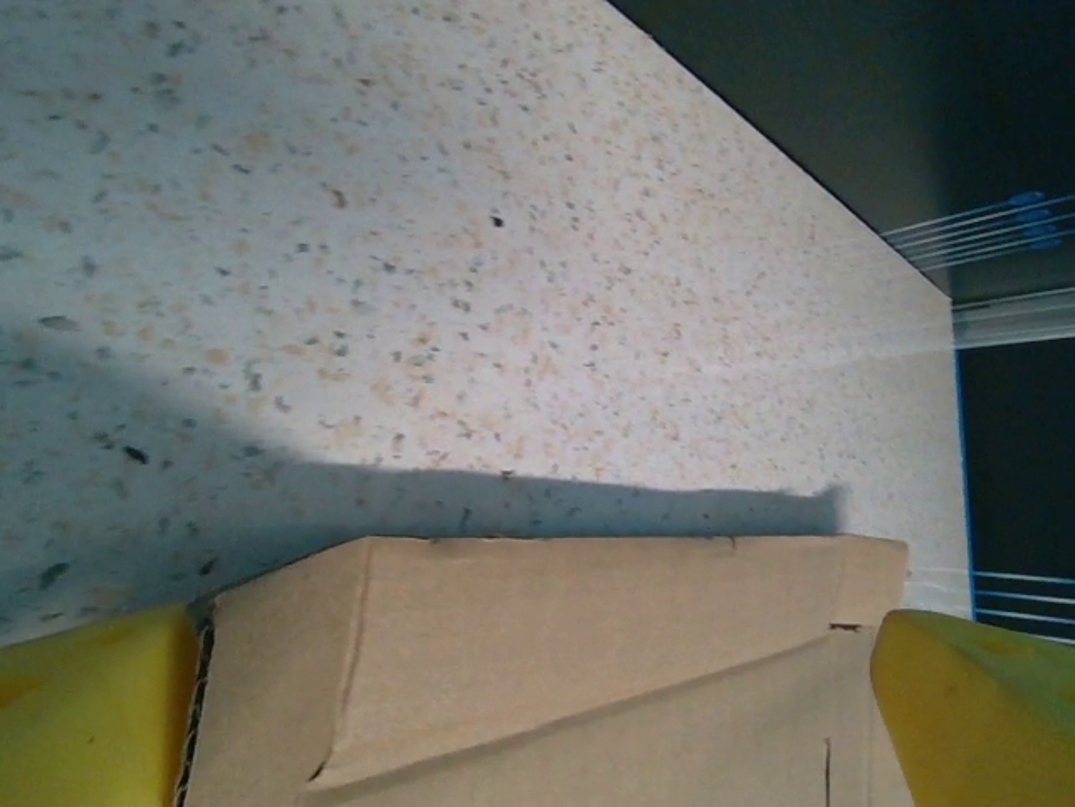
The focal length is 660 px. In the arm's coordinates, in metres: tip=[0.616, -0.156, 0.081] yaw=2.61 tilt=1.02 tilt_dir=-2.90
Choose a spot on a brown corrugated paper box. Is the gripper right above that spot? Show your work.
Brown corrugated paper box: pixel (390, 671)
Going straight down, the gripper lands at: (349, 606)
Error right in the image: about 0.012 m
Error up in the image: about -0.015 m
Image right, in the arm's axes = (cos(yaw), sin(yaw)) = (cos(2.61), sin(2.61)) = (-0.862, 0.507)
Image up, in the arm's axes = (-sin(yaw), cos(yaw)) = (-0.507, -0.862)
Move = error right * image right + error up * image up = 0.012 * (-0.862, 0.507) + (-0.015) * (-0.507, -0.862) = (-0.003, 0.019) m
New position = tip + move = (0.616, -0.156) + (-0.003, 0.019) = (0.613, -0.137) m
Distance to move = sqrt((-0.003)^2 + 0.019^2) = 0.019 m
Lined up (within 0.02 m)? 0.019 < 0.02, so yes
